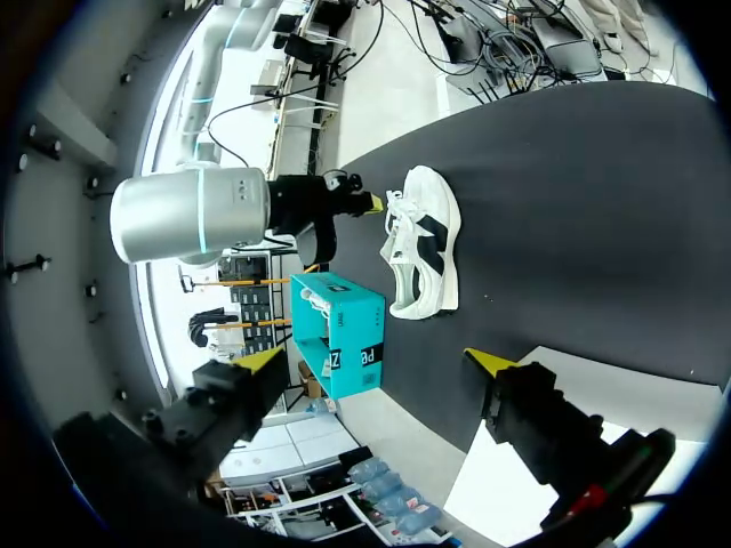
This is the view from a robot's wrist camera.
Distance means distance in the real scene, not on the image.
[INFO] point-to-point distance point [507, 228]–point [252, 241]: 36.0 cm
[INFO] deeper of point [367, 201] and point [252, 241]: point [367, 201]
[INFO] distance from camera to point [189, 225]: 18.6 cm
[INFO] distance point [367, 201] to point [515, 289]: 26.7 cm
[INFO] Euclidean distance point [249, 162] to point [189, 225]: 329.7 cm
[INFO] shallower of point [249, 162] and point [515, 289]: point [515, 289]
